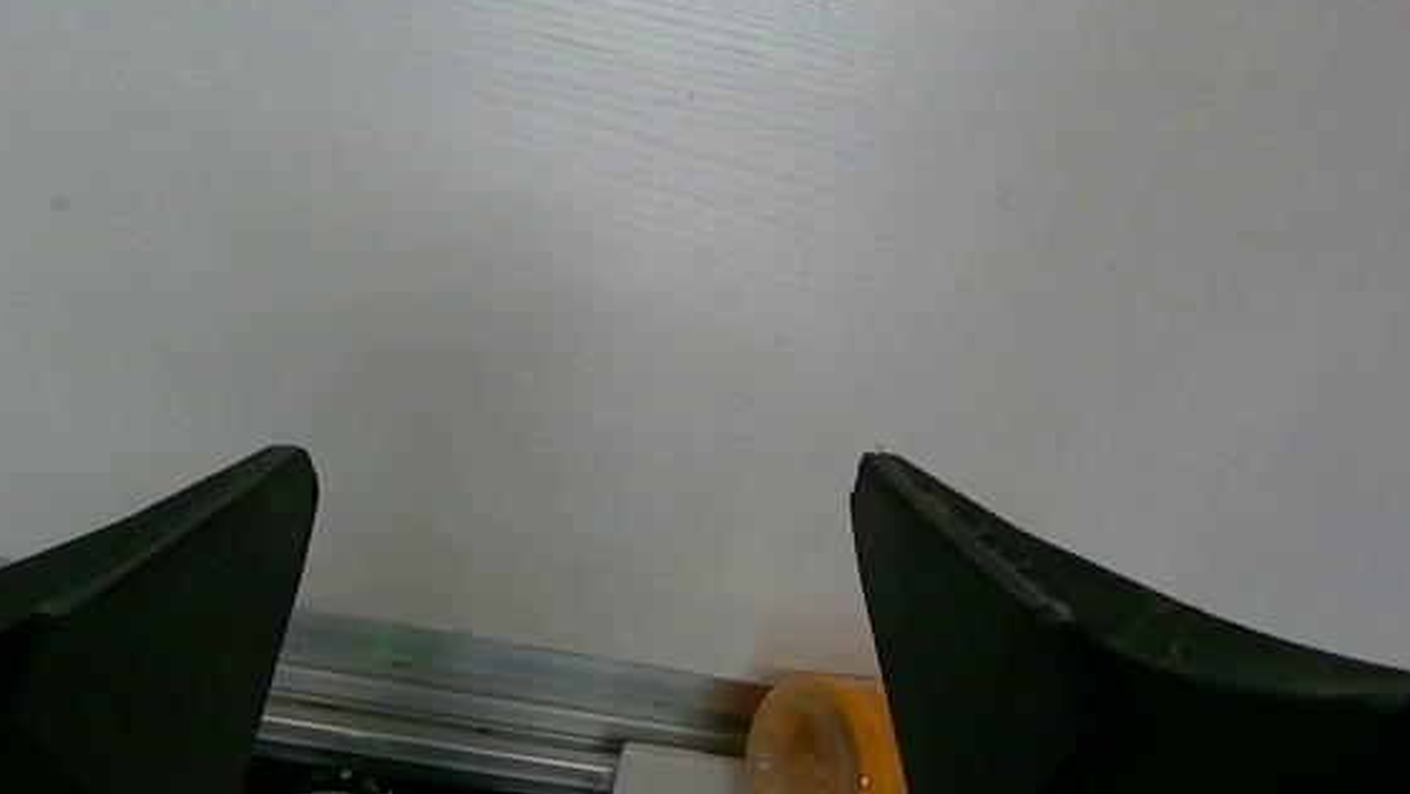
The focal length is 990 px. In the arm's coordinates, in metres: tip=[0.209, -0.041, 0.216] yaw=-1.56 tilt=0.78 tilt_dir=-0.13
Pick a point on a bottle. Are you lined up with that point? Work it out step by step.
Bottle: at (825, 780)
Spot straight below the gripper: (526, 342)
Gap right in the image: about 0.096 m
Gap up in the image: about -0.142 m
Image right, in the arm's axes = (cos(yaw), sin(yaw)) = (cos(-1.56), sin(-1.56)) = (0.011, -1.000)
Image up, in the arm's axes = (-sin(yaw), cos(yaw)) = (1.000, 0.011)
Move = gap right * image right + gap up * image up = 0.096 * (0.011, -1.000) + (-0.142) * (1.000, 0.011) = (-0.141, -0.098) m
Target = tip + move = (0.209, -0.041) + (-0.141, -0.098) = (0.068, -0.139) m
Distance to move = sqrt((-0.141)^2 + (-0.098)^2) = 0.172 m
Lined up (within 0.02 m)? 0.172 >= 0.02, so no
